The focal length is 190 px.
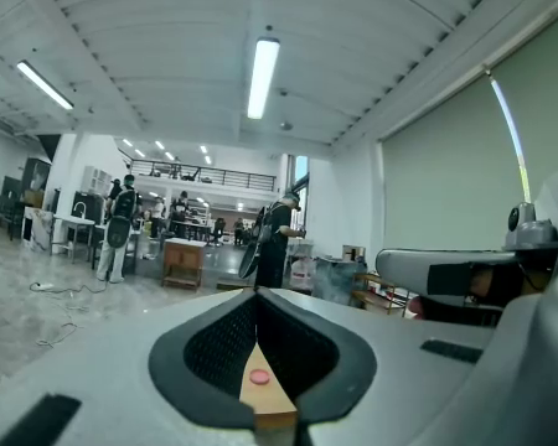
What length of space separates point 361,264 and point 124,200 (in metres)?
3.35

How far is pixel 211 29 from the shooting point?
3.642 ft

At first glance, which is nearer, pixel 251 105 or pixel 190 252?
pixel 251 105

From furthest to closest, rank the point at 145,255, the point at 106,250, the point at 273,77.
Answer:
the point at 145,255 → the point at 106,250 → the point at 273,77

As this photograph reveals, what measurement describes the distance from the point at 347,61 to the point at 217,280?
3.59m

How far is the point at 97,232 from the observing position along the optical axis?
8.487 ft

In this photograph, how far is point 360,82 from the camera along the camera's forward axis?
5.965 feet

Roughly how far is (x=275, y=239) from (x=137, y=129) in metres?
3.21

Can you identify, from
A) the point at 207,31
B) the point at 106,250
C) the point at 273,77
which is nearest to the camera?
the point at 207,31

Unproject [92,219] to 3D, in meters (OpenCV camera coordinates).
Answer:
(-3.656, 0.067, 2.673)

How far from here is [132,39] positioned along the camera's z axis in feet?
3.29

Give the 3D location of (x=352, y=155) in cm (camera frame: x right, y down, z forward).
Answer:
(124.3, -108.3, 293.3)

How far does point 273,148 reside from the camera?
3265 millimetres

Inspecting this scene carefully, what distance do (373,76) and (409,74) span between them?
42.3 centimetres

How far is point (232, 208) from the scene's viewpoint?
6.00 meters

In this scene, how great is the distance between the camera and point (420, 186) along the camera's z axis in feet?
6.55

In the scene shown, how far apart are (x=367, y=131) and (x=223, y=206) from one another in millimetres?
4711

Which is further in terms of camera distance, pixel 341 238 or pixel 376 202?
pixel 341 238

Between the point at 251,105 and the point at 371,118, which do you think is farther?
the point at 371,118

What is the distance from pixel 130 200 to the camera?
2168mm

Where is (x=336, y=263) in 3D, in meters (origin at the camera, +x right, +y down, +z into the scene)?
(0.714, 0.503, 2.336)

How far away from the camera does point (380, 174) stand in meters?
2.54

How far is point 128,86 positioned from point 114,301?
289.9 centimetres
